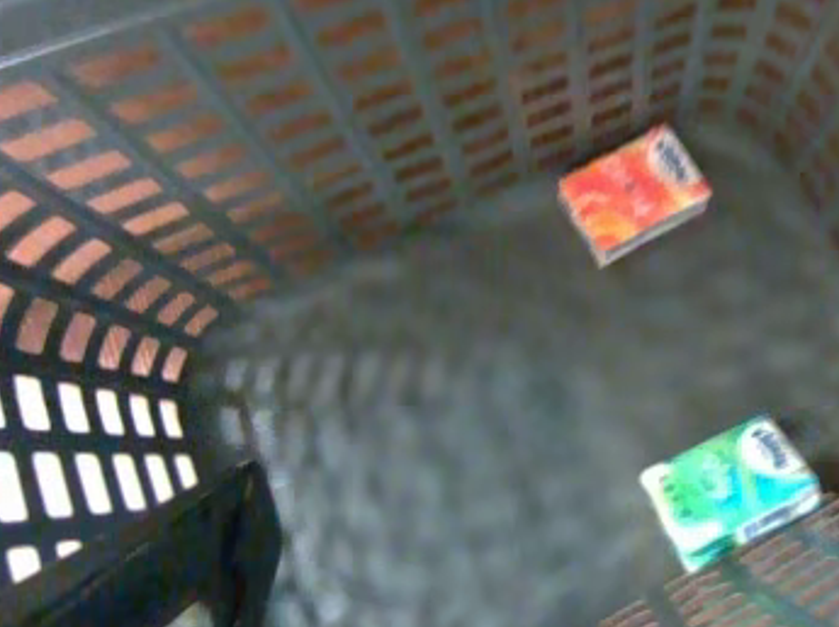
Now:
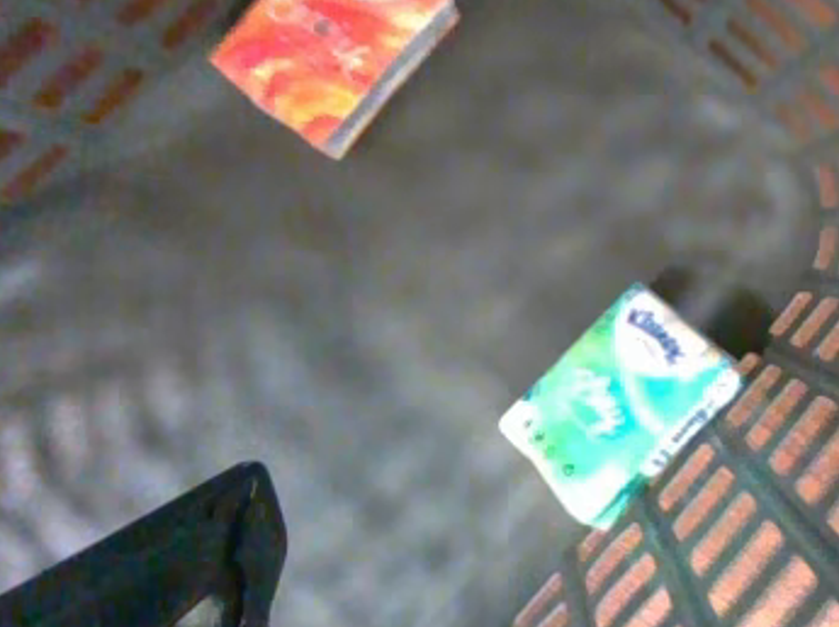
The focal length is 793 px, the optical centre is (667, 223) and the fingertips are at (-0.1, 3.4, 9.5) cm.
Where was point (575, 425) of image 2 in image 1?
[698, 487]
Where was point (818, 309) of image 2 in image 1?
out of view
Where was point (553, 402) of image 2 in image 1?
[686, 469]
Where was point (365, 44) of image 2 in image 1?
[653, 203]
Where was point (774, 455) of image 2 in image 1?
[834, 551]
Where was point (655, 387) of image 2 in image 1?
[761, 480]
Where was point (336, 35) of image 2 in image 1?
[637, 192]
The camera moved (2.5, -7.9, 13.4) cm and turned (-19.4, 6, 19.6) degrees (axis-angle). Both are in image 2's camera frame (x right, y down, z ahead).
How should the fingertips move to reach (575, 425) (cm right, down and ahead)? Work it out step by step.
Match in image 1: (698, 487)
Lens distortion: small
Without the rotation = (698, 487) rotated by (19.4, -6, -19.6) degrees = (654, 204)
Shift in y = 204 - 425 = -221 px
Pixels from centre = 204 - 223 = -19 px
Depth = (focal length · move down - pixels from centre · move ahead) / shift = (793 · (-7.9) - (-19) · 13.4) / (-221) = (-6264.7 - (-254.6)) / (-221) = -6010.1 / (-221) = 27.2 cm
Right of the camera = (x - centre x) · depth / focal length = (575 - 667) · 27.2 / 793 = -3.2 cm
Down from the camera = (y - centre y) · depth / focal length = (425 - 223) · 27.2 / 793 = 6.9 cm
From the fingertips = (right, down, depth) - fingertips = (-3.2, 6.9, 27.2) - (-0.1, 3.4, 9.5) = (-3.1, 3.5, 17.7) cm
If I closed now, would that point be between the fingertips? no
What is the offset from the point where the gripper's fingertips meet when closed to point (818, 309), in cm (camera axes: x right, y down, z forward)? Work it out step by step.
Match in image 1: out of view, so can't triangulate
Depth ≈ 28.2 cm
Right of the camera = (x - centre x) · depth / focal length = (818 - 667) · 28.2 / 793 = 5.4 cm
Down from the camera = (y - centre y) · depth / focal length = (309 - 223) · 28.2 / 793 = 3.1 cm
From the fingertips = (right, down, depth) - fingertips = (5.4, 3.1, 28.2) - (-0.1, 3.4, 9.5) = (5.5, -0.3, 18.7) cm
If I closed now, would that point be between the fingertips? no
